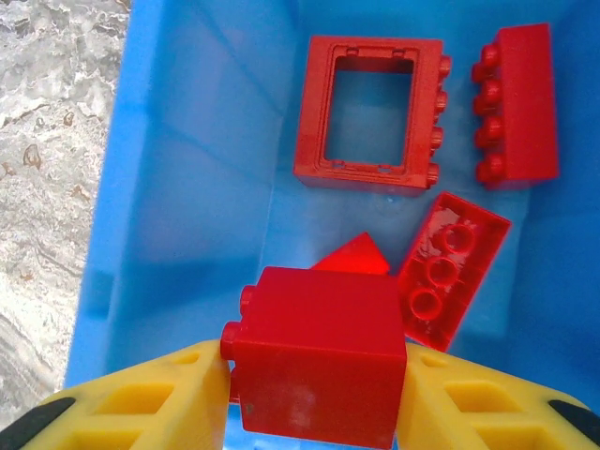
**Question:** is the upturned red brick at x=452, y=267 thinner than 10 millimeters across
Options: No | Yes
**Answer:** No

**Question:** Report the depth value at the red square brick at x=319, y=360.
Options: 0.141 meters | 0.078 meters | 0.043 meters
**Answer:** 0.078 meters

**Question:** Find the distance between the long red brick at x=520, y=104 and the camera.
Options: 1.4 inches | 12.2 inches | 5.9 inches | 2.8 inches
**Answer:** 5.9 inches

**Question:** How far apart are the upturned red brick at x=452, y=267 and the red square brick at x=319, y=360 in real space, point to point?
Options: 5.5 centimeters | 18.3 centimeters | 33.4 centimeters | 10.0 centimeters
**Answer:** 10.0 centimeters

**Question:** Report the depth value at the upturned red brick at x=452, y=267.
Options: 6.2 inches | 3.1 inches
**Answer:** 6.2 inches

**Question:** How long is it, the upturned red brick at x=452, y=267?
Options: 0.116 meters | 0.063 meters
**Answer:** 0.063 meters

